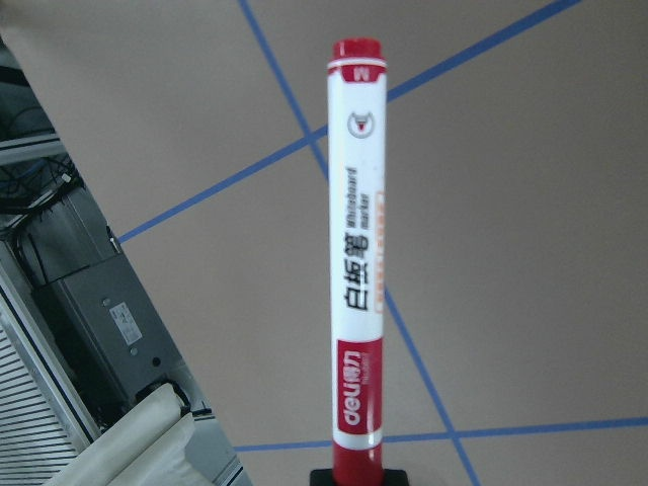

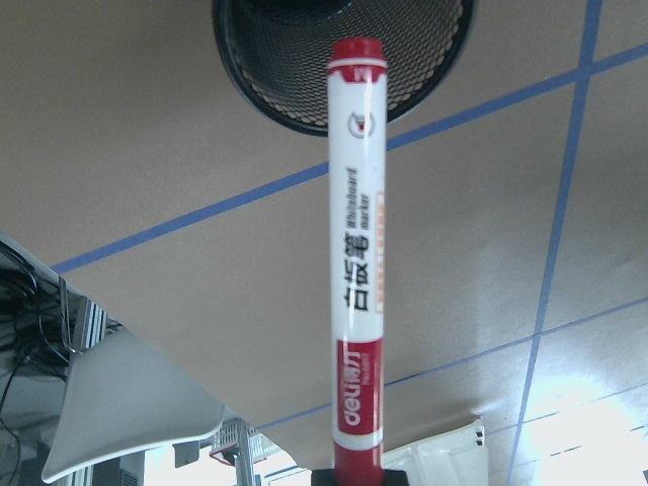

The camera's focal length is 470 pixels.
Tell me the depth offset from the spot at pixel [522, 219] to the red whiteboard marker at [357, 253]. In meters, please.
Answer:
-0.316
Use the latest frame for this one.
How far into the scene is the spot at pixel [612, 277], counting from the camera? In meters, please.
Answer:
0.555
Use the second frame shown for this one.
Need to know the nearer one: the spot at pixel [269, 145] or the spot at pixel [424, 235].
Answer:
spot at pixel [269, 145]
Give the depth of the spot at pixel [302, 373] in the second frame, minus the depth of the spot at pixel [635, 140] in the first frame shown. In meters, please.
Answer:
0.195
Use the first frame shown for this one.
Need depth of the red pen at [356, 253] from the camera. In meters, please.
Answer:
0.124
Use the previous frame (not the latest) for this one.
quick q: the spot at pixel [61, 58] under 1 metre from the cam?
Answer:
Yes.
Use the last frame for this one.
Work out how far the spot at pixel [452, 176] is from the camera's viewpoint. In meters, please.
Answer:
0.376
